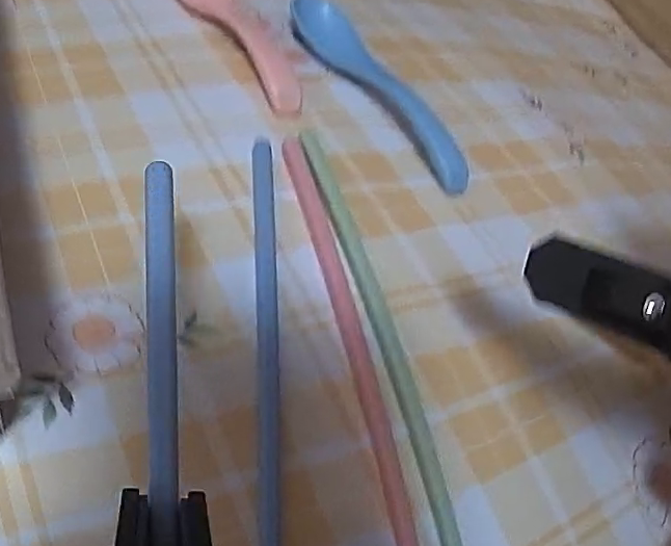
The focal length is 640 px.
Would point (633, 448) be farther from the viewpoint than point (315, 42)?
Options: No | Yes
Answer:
No
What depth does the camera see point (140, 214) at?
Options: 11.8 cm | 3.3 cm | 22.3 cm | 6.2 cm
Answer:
22.3 cm
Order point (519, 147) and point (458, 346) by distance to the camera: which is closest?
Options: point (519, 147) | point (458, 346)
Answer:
point (458, 346)
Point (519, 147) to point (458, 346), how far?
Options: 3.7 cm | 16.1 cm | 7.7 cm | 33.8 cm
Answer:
16.1 cm
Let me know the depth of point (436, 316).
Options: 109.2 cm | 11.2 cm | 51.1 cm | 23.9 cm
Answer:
23.9 cm
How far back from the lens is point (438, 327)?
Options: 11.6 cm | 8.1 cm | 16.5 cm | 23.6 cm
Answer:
23.6 cm
